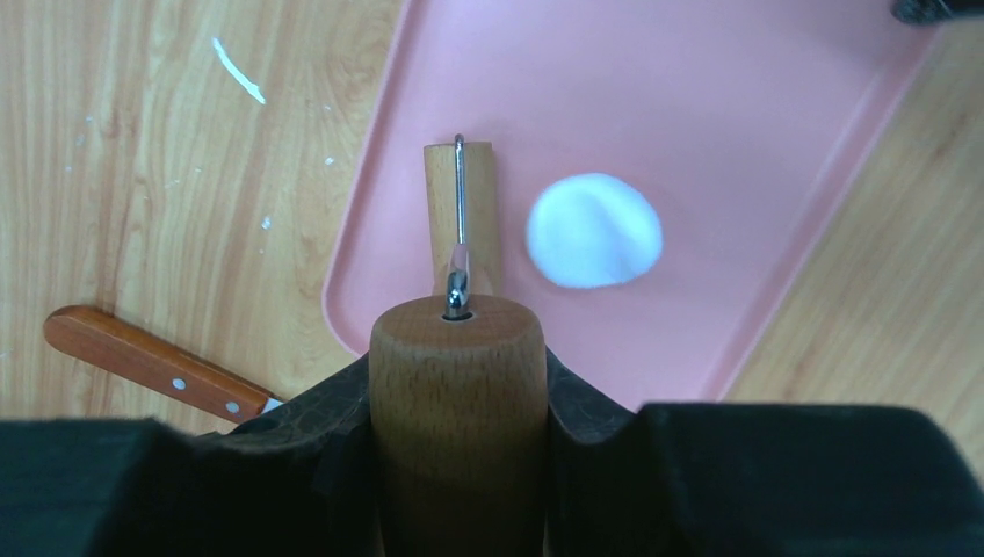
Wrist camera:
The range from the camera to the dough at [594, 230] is twenty-four centimetres.
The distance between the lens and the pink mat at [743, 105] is twenty-three centimetres.
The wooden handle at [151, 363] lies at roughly twenty-six centimetres from the camera.
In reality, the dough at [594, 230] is seven centimetres wide.
